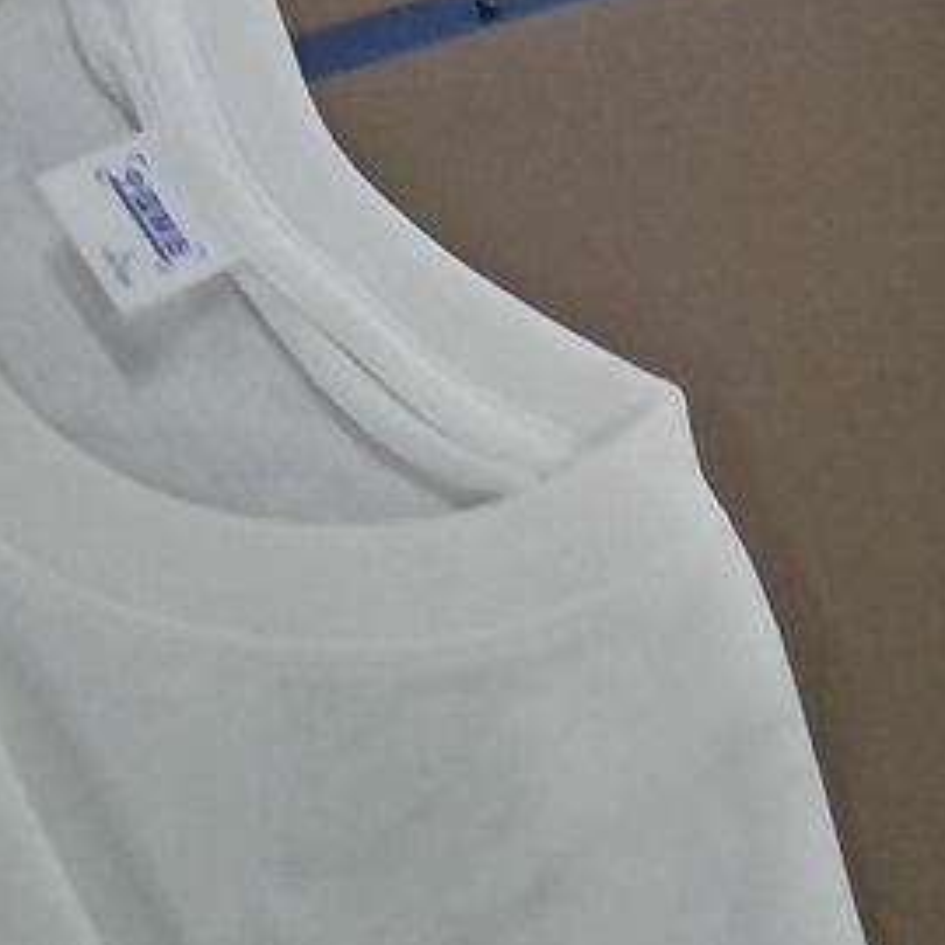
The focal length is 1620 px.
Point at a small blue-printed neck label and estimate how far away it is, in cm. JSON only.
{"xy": [117, 201], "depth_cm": 29.4}
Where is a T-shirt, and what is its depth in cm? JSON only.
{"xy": [103, 656], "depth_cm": 27.1}
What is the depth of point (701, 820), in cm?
26.7
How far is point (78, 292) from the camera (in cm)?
29.0
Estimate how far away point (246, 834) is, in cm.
26.4
